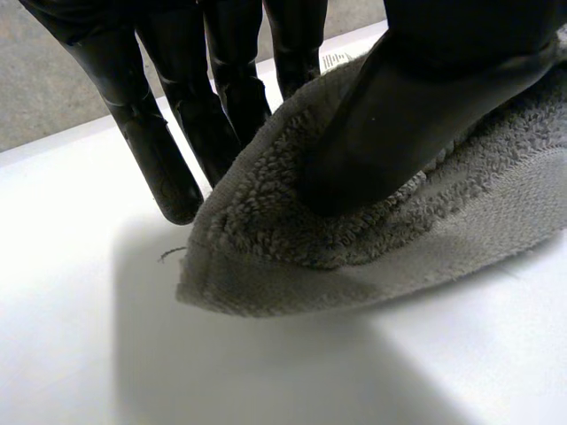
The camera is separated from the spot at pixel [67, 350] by 178 mm.
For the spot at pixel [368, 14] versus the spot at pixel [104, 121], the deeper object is the spot at pixel [368, 14].
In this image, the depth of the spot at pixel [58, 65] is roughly 497 mm.
